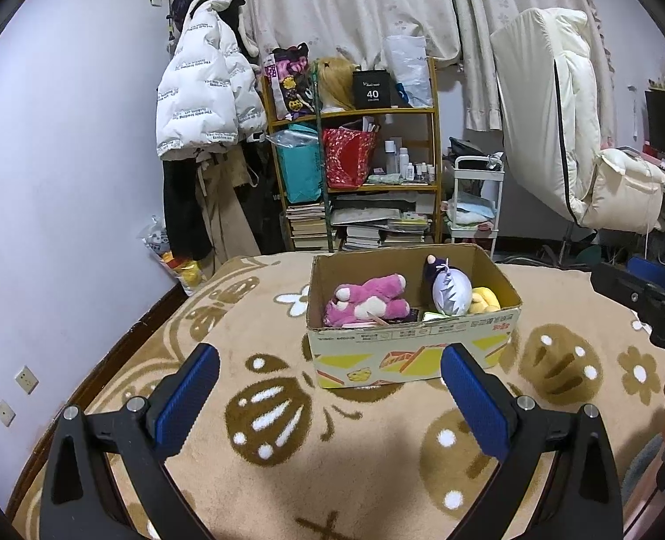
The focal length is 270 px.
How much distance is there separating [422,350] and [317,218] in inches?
37.27

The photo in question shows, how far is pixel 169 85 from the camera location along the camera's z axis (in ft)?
2.131

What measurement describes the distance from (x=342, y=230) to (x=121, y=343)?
1.171 m

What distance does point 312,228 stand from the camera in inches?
46.83

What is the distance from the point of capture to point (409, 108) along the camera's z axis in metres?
0.903

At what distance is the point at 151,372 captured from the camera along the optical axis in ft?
1.175

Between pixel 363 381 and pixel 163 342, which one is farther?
pixel 163 342

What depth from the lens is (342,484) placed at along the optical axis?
0.211 meters

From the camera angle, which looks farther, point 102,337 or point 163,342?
point 102,337

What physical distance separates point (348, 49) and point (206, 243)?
43.93 inches

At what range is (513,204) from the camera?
1.206 metres

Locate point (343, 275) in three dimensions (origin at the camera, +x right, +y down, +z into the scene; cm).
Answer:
(1.6, 0.8, 39.0)

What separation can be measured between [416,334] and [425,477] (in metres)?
0.157

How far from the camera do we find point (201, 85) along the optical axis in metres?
0.681

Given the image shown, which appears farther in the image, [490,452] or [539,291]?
[539,291]

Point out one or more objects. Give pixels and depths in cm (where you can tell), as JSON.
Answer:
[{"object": "beige patterned blanket", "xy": [291, 464], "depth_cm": 23.4}, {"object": "white padded chair", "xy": [567, 126]}, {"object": "small white cart", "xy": [474, 201], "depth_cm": 98.9}, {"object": "cluttered wooden shelf", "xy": [369, 174], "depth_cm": 116.0}, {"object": "white puffer jacket", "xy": [202, 105], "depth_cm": 70.4}, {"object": "yellow plush", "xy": [485, 299], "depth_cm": 29.5}]

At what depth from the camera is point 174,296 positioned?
4.034ft

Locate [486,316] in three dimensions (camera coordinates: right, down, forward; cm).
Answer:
(16.1, 4.8, 24.7)
